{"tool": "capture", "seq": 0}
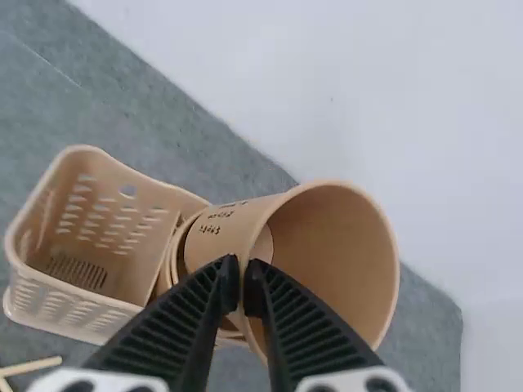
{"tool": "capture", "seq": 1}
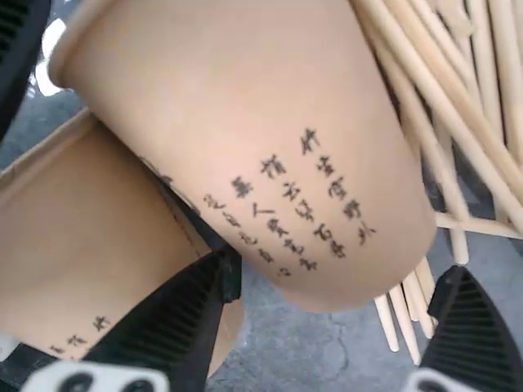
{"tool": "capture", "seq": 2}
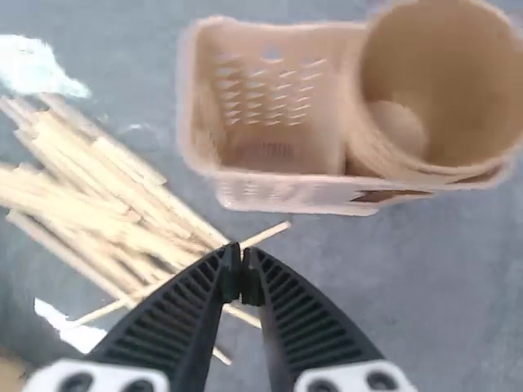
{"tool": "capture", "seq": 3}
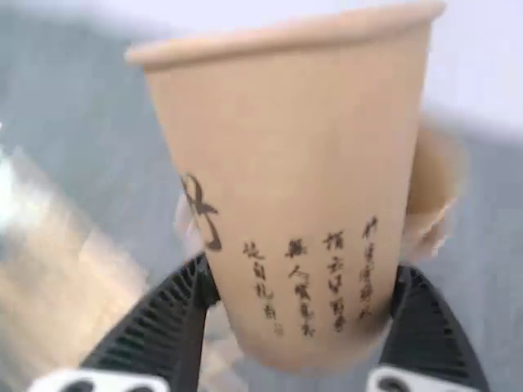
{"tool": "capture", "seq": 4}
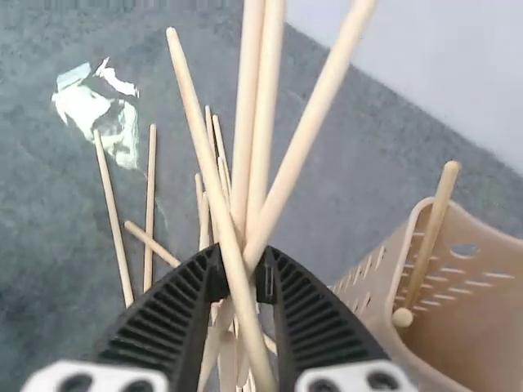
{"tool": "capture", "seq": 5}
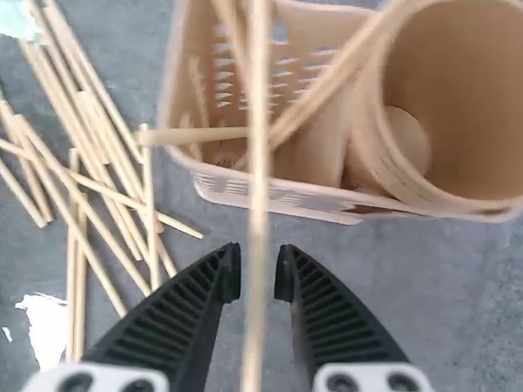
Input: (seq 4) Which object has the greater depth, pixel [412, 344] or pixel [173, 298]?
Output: pixel [412, 344]
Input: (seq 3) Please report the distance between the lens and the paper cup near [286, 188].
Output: roughly 71 mm
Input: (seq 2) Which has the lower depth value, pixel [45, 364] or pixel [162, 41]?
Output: pixel [45, 364]
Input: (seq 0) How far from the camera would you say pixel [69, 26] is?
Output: roughly 425 mm
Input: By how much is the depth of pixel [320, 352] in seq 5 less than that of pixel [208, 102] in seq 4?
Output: 307 mm
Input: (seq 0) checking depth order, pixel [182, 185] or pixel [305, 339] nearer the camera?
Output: pixel [305, 339]
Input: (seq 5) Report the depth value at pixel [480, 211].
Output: roughly 141 mm
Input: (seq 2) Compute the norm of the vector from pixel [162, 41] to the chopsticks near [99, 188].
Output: roughly 146 mm
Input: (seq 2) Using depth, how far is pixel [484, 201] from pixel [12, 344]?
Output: roughly 415 mm
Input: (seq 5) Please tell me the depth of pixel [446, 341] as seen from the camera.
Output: roughly 308 mm
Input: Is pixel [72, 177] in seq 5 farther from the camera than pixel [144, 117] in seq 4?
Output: no
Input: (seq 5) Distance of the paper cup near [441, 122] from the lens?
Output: roughly 187 mm
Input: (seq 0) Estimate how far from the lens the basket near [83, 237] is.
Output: roughly 292 mm
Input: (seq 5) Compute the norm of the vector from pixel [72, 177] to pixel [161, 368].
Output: roughly 239 mm
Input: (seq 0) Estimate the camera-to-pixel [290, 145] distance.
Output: roughly 486 mm
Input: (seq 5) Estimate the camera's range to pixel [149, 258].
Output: roughly 278 mm
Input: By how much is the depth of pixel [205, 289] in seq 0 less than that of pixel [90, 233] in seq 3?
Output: 231 mm
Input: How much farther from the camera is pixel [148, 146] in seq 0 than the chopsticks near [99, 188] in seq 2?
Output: 104 mm
